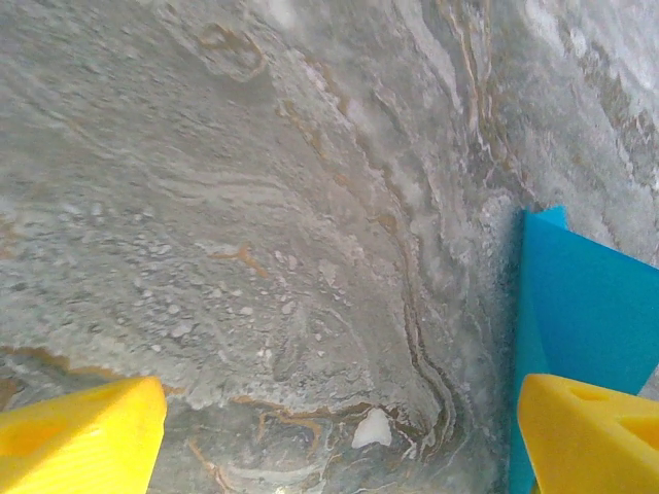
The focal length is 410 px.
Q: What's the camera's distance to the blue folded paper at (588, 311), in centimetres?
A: 18.8 centimeters
